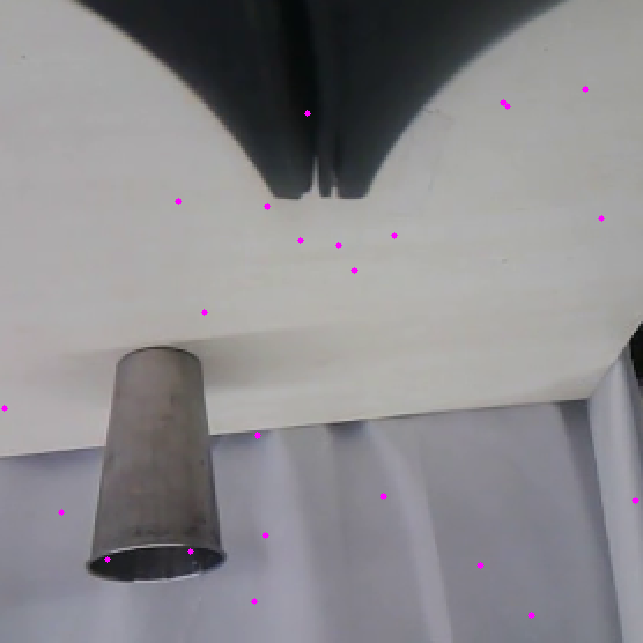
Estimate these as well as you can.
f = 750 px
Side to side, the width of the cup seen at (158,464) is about 7 centimetres.
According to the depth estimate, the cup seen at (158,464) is 48 centimetres from the camera.
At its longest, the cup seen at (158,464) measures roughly 16 centimetres.
